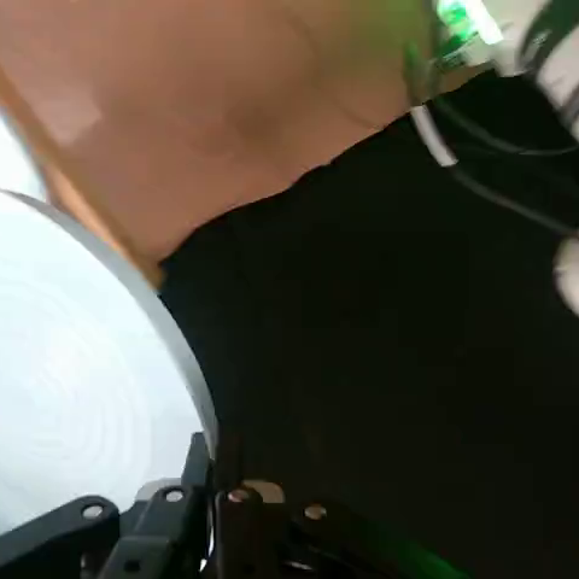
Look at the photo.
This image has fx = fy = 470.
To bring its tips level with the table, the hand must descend 39 cm.
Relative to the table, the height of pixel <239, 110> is 0 cm.
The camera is 40 cm above the table.
